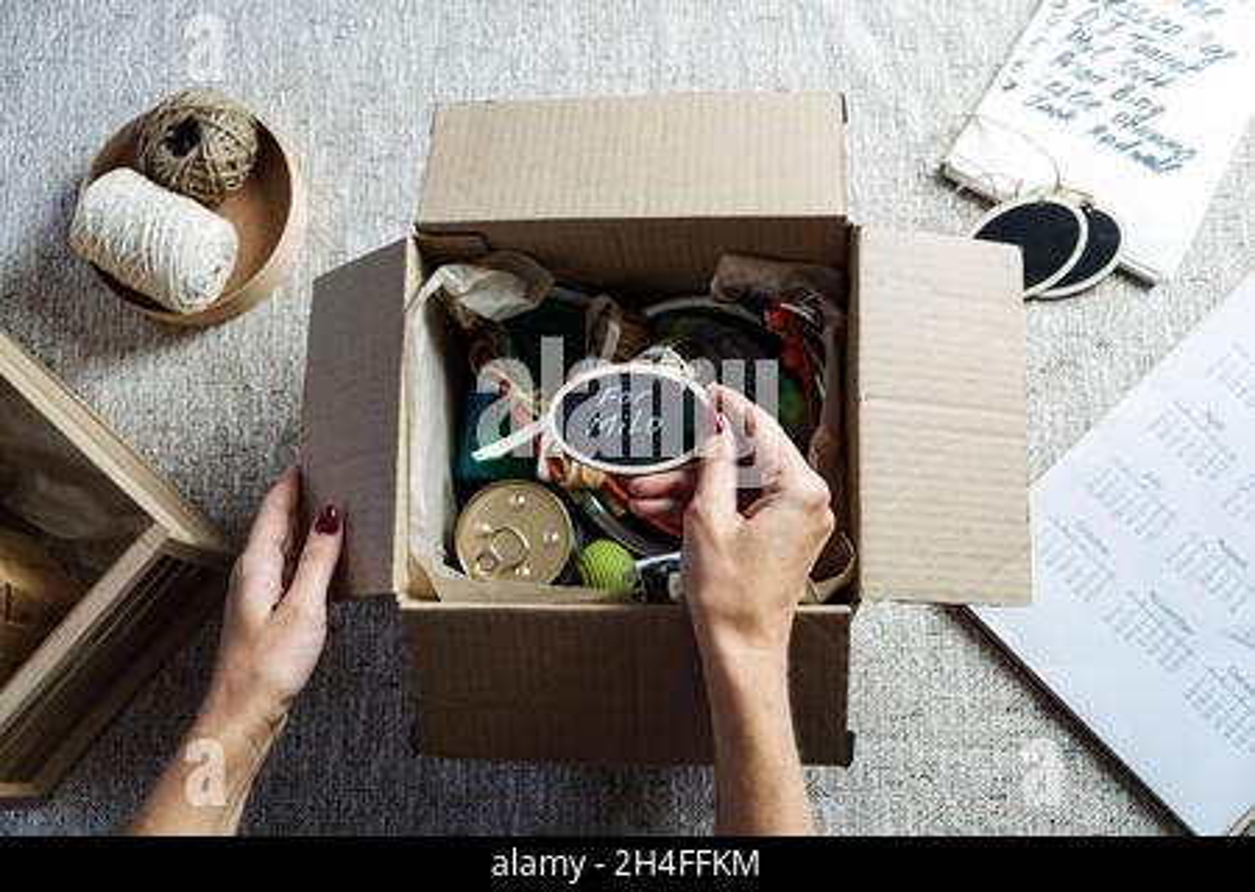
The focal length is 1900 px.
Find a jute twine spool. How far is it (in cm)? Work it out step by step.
Pixel: (154, 241)
Opposite edges: (79, 202), (227, 280)
Size in pixels = √((227 − 79)² + (280 − 202)²) = 167 px
Actual size ≈ 10.5 cm
Distance from the camera = focal length × actual size / size in pixels = 1900 × 10.5 / 167 = 119.5 cm
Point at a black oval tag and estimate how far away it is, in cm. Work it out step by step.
Pixel: (628, 419)
Opposite edges: (550, 419), (704, 419)
Size in pixels = 704 − 550 = 154 px
Actual size ≈ 8.2 cm
Distance from the camera = focal length × actual size / size in pixels = 1900 × 8.2 / 154 = 101.2 cm
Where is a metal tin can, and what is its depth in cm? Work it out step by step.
Pixel: (517, 533)
Opposite edges: (455, 531), (578, 542)
Size in pixels = √((578 − 455)² + (542 − 531)²) = 123 px
Actual size ≈ 6.9 cm
Distance from the camera = focal length × actual size / size in pixels = 1900 × 6.9 / 123 = 106.6 cm
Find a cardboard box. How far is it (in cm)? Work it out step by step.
Pixel: (659, 246)
Opposite edges: (347, 553), (1016, 263)
Size in pixels = √((1016 − 347)² + (553 − 263)²) = 729 px
Actual size ≈ 38.9 cm
Distance from the camera = focal length × actual size / size in pixels = 1900 × 38.9 / 729 = 101.4 cm
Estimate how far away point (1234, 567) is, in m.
1.182
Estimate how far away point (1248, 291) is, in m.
1.220
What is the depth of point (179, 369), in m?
1.265
